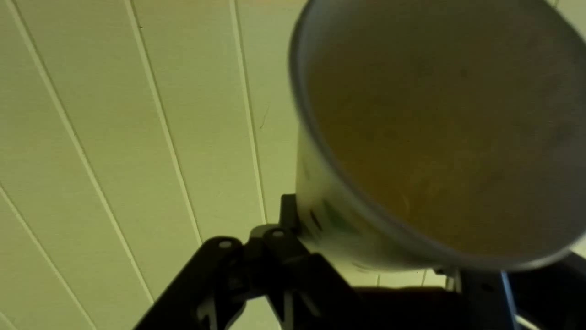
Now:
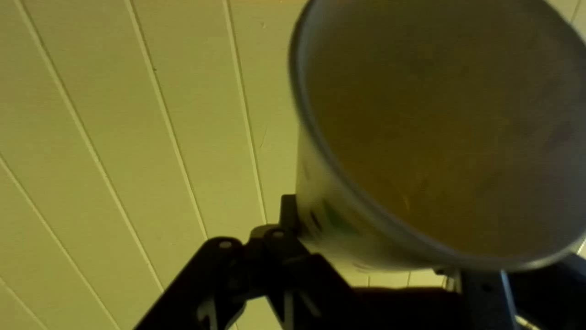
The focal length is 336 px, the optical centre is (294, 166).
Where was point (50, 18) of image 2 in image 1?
out of view
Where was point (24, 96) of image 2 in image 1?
out of view
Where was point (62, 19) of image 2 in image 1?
out of view
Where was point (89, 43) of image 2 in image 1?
out of view
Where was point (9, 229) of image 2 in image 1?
out of view
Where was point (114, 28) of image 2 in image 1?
out of view
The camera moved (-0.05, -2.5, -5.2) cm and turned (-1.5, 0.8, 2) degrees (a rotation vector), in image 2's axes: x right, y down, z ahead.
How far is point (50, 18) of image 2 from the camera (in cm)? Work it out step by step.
In image 1: out of view, so can't triangulate
Depth by eye: about 28.5 cm
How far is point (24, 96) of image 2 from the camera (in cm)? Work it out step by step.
In image 1: out of view, so can't triangulate
Depth by eye: about 31.3 cm
